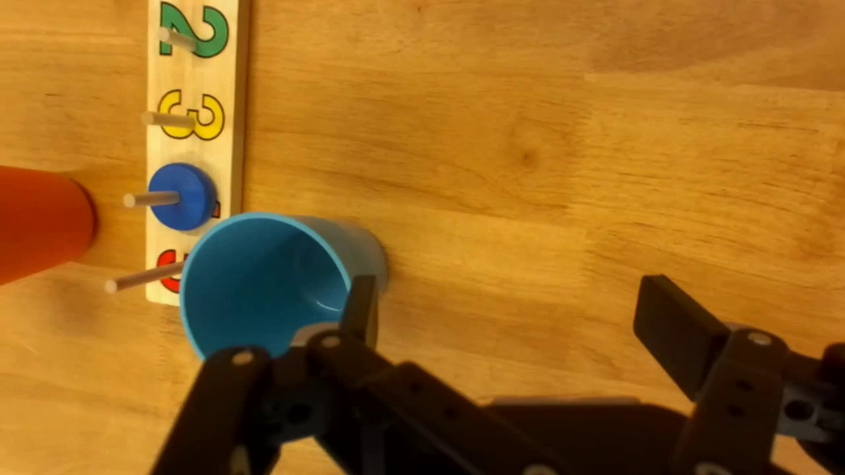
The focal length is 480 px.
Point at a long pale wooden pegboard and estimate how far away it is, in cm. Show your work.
Position in the image: (197, 152)
Edges: (148, 133), (243, 134)
Apparent size = √((243 - 148)² + (134 - 133)²) = 95 px
Actual size ≈ 5.6 cm
Depth = focal length × actual size / apparent size = 480 × 5.6 / 95 = 28.3 cm
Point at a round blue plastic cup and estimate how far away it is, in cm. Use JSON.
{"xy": [263, 281], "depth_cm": 24.9}
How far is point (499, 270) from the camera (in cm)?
25.8
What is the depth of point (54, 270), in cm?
31.8
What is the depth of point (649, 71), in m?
0.23
